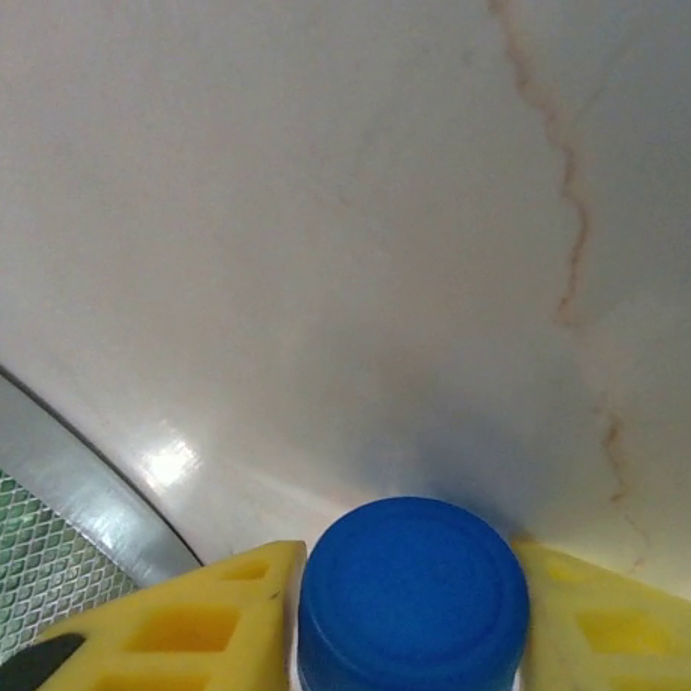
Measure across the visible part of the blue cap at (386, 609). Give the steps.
Real size ≈ 2.9 cm
Edges: (298, 609), (529, 609)
Size in pixels = 529 - 298 = 231 px
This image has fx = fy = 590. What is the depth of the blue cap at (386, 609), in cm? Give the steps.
Depth = focal length · real size / size in pixels = 590 · 2.9 / 231 = 7.4 cm
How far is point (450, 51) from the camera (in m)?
0.045
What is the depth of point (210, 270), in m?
0.077
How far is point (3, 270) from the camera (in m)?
0.106
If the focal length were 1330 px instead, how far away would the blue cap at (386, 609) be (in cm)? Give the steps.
Depth = focal length · real size / size in pixels = 1330 · 2.9 / 231 = 16.7 cm
